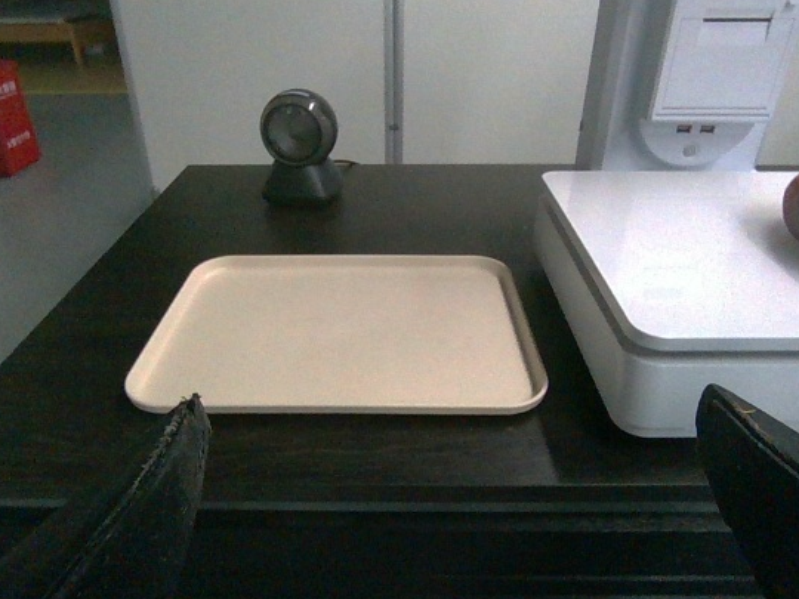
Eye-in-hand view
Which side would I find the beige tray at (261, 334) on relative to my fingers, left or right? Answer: left
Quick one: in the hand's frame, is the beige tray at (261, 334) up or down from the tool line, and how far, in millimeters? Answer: 213 down
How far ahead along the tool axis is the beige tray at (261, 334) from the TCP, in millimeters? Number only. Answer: 332
